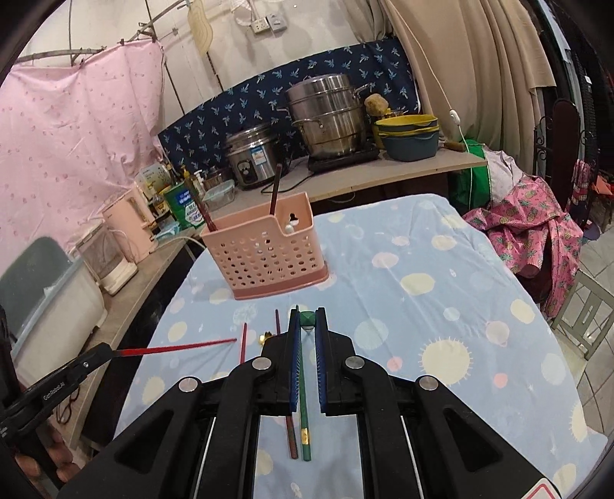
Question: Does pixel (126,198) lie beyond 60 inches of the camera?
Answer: Nope.

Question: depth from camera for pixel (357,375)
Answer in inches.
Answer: Pixel (357,375) sits about 2.7 inches away.

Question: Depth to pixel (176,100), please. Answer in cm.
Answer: About 104.1 centimeters from the camera.

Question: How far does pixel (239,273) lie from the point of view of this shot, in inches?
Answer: It's about 15.8 inches away.

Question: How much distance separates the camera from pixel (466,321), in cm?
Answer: Maybe 25.5 centimeters.

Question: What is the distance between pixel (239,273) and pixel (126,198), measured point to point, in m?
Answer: Just about 0.620 meters.

